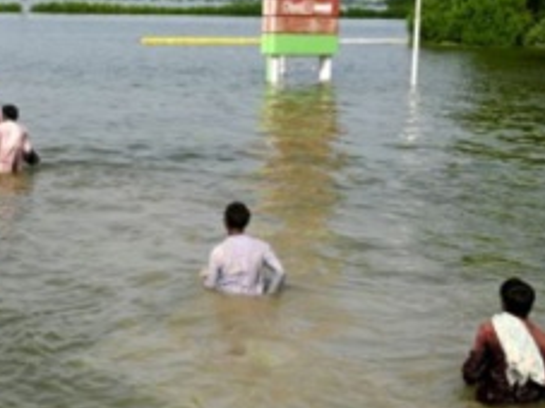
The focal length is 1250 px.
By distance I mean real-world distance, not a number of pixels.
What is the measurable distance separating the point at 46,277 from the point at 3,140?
25.1 ft

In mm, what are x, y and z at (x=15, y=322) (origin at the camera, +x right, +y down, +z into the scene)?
(-2461, 1139, 11913)

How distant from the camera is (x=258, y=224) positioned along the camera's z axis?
17.6m

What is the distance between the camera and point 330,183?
22.0m

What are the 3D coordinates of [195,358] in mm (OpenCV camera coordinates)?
(-676, 1353, 10995)

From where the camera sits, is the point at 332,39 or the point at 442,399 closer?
the point at 442,399

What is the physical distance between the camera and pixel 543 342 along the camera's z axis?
10111mm

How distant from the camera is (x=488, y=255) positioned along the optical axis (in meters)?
15.9

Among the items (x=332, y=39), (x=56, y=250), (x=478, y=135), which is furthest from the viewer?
(x=332, y=39)

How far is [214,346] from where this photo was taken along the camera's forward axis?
448 inches

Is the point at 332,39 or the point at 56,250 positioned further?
the point at 332,39

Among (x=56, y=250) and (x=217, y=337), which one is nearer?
(x=217, y=337)

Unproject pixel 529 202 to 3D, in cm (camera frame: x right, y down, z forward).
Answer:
(408, -3, 2034)

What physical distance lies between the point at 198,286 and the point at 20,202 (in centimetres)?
597

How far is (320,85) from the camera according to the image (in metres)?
47.9

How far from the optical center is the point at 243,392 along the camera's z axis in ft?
33.3

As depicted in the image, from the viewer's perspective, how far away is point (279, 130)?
3119 centimetres

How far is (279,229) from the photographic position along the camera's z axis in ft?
56.8

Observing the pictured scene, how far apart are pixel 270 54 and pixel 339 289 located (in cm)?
3345

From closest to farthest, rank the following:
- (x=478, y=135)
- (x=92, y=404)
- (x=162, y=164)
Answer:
(x=92, y=404)
(x=162, y=164)
(x=478, y=135)

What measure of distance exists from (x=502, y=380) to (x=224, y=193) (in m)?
11.1

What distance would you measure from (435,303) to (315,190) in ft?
25.9

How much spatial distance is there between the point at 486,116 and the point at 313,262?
22.0m
